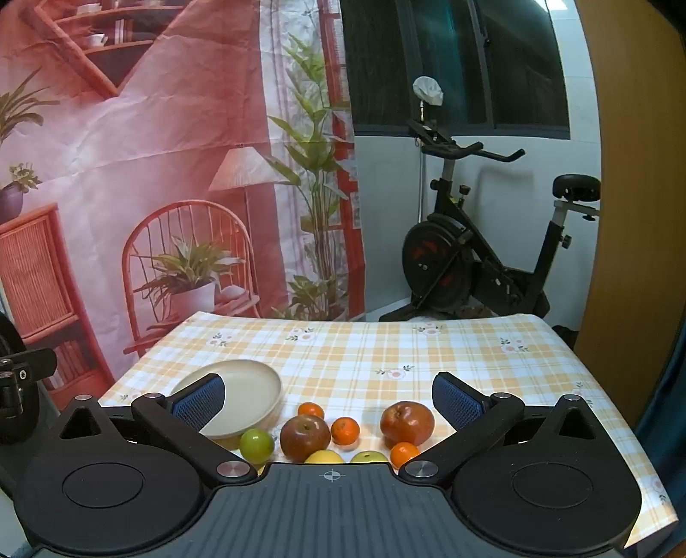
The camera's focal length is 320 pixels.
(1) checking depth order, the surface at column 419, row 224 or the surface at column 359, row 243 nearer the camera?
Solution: The surface at column 359, row 243 is closer.
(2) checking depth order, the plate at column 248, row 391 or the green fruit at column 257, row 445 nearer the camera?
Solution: The green fruit is closer.
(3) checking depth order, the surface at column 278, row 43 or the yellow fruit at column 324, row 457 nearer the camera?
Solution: The yellow fruit at column 324, row 457 is closer.
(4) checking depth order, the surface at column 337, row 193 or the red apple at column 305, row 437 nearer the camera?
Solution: The red apple at column 305, row 437 is closer.
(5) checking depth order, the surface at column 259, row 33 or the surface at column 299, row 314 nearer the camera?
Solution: The surface at column 259, row 33 is closer.
